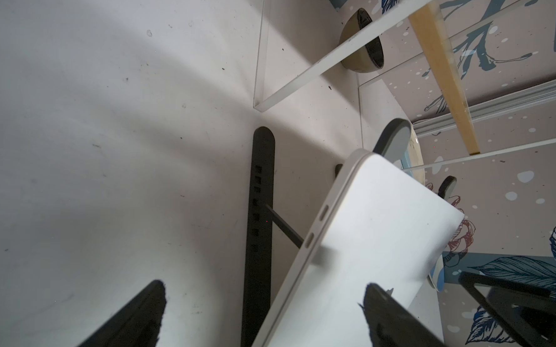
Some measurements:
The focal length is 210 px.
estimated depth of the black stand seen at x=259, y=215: 20.6cm
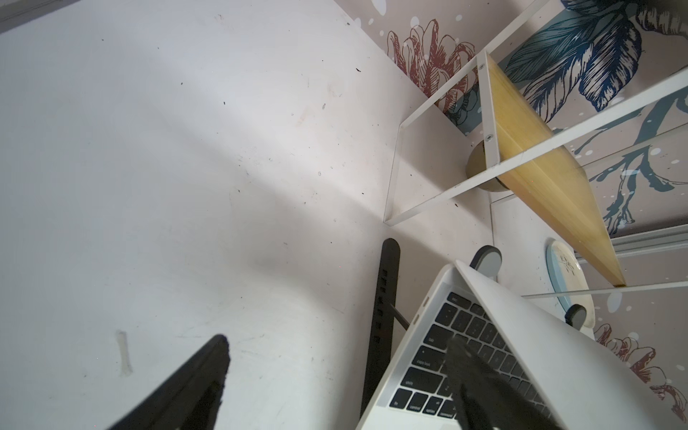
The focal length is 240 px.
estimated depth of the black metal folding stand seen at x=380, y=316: 28.2cm
